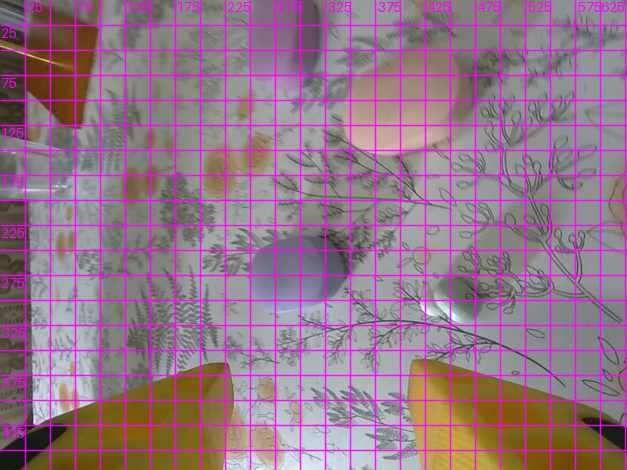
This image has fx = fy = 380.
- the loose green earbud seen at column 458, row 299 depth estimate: 16.4 cm
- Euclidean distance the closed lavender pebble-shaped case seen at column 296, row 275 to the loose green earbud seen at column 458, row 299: 8.3 cm
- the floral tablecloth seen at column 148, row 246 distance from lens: 36.3 cm
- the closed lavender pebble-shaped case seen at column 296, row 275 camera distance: 20.6 cm
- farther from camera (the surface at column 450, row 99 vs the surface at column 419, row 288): The surface at column 419, row 288
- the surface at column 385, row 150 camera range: 17.9 cm
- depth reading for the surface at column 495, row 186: 16.8 cm
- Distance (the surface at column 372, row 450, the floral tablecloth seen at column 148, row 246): 26.9 cm
